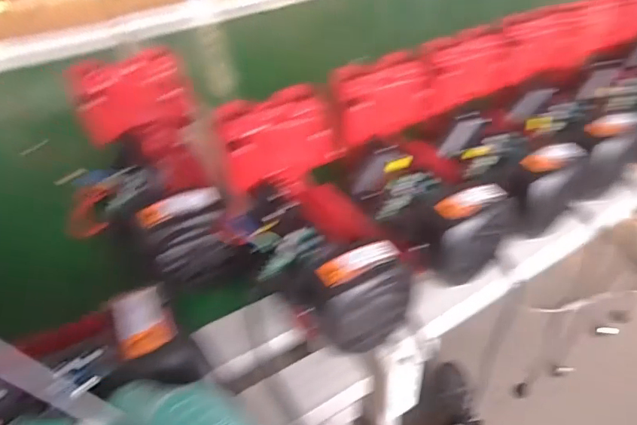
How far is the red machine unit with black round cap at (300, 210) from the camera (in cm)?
50.1
